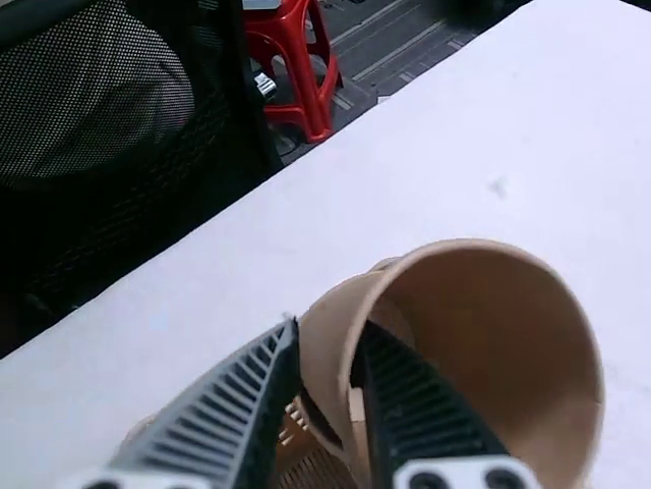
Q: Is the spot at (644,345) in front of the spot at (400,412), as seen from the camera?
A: No
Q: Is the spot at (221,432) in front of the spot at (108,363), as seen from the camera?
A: Yes
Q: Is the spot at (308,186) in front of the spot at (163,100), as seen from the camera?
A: Yes
